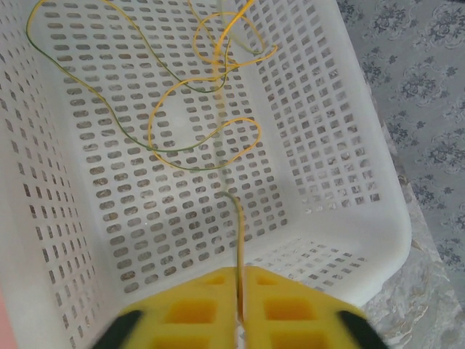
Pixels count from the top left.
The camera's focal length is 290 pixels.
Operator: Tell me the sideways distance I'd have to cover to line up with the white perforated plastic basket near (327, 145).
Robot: 0.082 metres to the right
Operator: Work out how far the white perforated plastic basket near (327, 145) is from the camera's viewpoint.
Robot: 0.268 metres
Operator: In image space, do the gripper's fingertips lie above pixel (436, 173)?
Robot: no
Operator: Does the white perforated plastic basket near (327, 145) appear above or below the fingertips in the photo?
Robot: above
